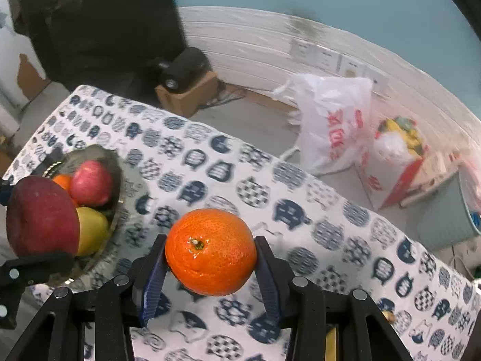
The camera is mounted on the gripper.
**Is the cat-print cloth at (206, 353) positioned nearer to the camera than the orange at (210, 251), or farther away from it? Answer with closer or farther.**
farther

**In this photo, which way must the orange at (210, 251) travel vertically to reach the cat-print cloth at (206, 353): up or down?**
down

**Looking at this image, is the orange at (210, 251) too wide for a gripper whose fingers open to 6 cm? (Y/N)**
N

